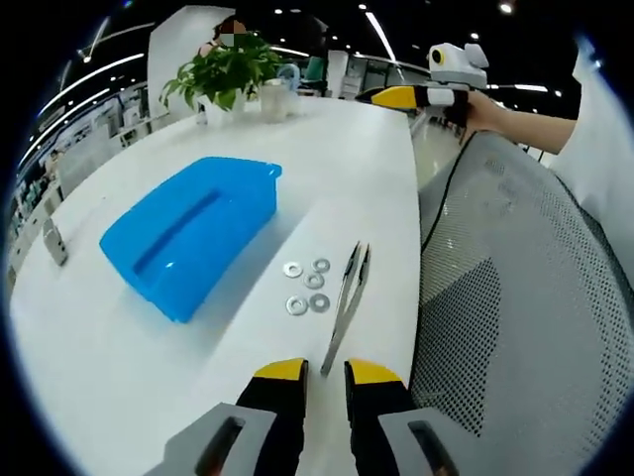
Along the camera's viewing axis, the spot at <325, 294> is 16.1 centimetres out.
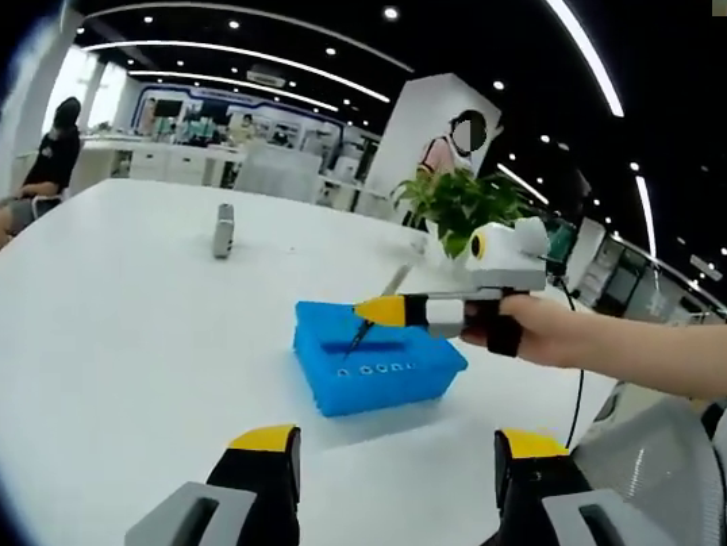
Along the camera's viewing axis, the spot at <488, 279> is 24.5 centimetres out.
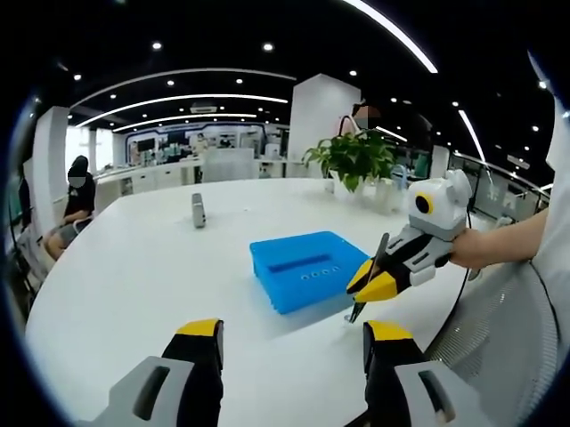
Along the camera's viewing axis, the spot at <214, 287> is 26.7 centimetres out.
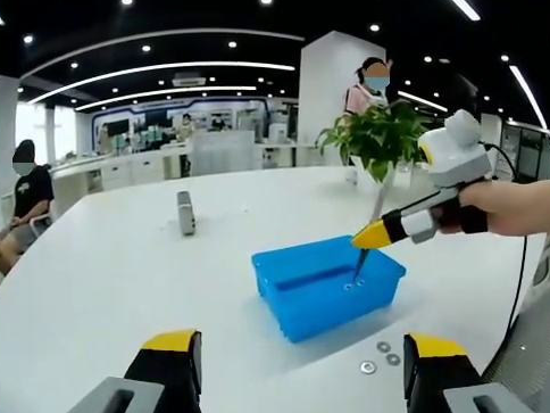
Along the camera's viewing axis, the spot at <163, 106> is 459.5 centimetres out.
